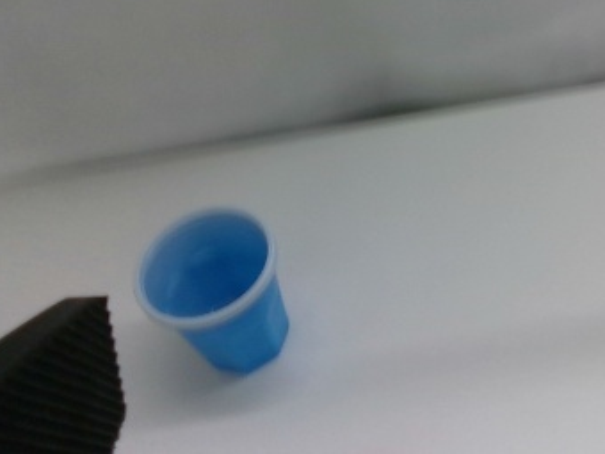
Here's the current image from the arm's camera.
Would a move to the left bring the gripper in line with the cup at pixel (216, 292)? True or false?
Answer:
True
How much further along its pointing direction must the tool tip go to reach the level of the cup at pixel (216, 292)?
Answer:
29.8 cm
